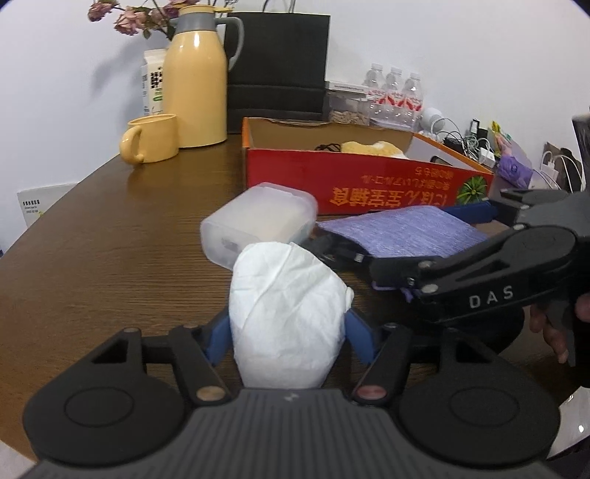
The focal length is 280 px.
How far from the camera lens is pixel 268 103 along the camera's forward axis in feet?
1.978

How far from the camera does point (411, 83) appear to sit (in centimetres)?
66.1

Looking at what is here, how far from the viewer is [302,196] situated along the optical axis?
0.231 m

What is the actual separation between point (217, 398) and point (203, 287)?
143 millimetres

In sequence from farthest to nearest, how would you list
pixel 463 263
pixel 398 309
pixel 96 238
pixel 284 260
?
pixel 96 238, pixel 398 309, pixel 284 260, pixel 463 263

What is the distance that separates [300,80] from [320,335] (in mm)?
626

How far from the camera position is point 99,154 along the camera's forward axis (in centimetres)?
71.3

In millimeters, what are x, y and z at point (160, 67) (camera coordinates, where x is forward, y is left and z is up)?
(470, 296, 400)

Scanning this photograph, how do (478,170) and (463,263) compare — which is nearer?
(463,263)

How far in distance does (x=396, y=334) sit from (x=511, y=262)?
0.198ft

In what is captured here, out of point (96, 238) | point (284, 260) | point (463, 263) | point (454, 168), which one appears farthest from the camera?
point (454, 168)

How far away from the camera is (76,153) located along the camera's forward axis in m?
0.692

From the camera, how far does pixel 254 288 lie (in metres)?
0.139

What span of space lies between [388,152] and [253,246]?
28.8 cm

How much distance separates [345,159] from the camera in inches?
10.00

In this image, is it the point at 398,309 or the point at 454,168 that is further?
the point at 454,168

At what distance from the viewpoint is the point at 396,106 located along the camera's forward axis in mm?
677

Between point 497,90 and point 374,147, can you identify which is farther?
point 497,90

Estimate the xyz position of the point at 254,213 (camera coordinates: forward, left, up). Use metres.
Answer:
(0.202, 0.028, 0.024)

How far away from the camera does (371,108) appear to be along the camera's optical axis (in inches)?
26.78

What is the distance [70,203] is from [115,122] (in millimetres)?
547

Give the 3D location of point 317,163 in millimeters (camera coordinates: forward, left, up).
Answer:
(253, -23, 78)

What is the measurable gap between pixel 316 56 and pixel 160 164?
0.437 metres
